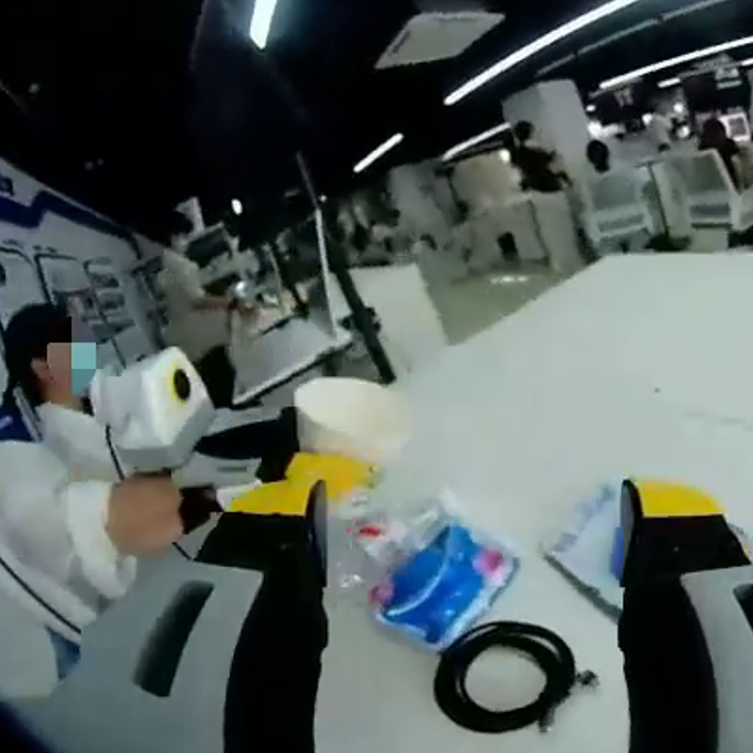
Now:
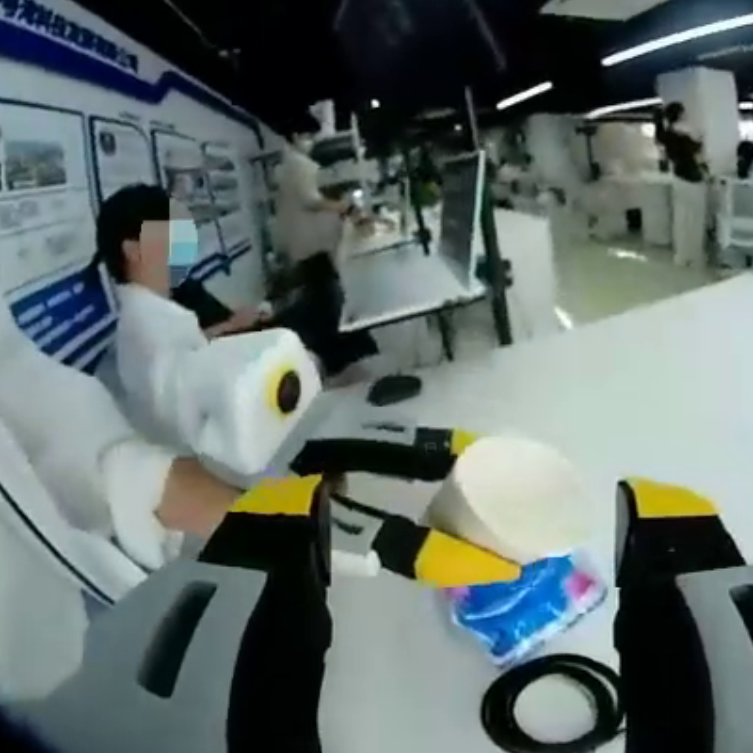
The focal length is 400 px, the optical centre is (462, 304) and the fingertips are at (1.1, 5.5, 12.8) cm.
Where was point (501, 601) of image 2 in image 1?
[420, 591]
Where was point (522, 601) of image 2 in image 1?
[439, 587]
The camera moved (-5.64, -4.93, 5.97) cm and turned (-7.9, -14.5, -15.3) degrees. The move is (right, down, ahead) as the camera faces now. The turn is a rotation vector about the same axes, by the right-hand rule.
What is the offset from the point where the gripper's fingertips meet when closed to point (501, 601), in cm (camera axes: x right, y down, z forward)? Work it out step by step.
Match in image 1: (420, 591)
Lens distortion: too large to triangulate
Depth ≈ 27.8 cm
Right of the camera ≈ 3.4 cm
Down from the camera ≈ 26.1 cm
From the fingertips = (right, down, depth) - fingertips = (3.4, 26.1, 27.8) - (1.1, 5.5, 12.8) = (2.3, 20.6, 15.0) cm
Would the fingertips close on that exact spot? no
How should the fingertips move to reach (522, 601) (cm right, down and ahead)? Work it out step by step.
Match in image 1: (439, 587)
Lens distortion: too large to triangulate
Depth ≈ 27.7 cm
Right of the camera ≈ 5.2 cm
Down from the camera ≈ 26.1 cm
From the fingertips = (right, down, depth) - fingertips = (5.2, 26.1, 27.7) - (1.1, 5.5, 12.8) = (4.1, 20.6, 14.9) cm
Would the fingertips close on that exact spot? no
